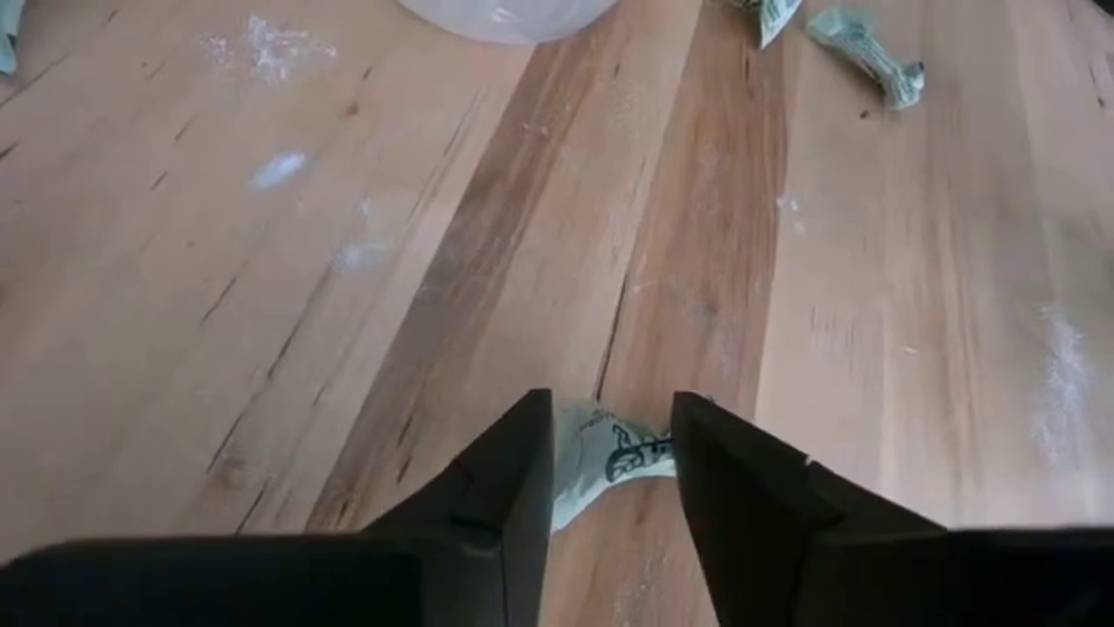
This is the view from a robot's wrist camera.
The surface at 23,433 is 0 in above the work surface.
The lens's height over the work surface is 4 in.
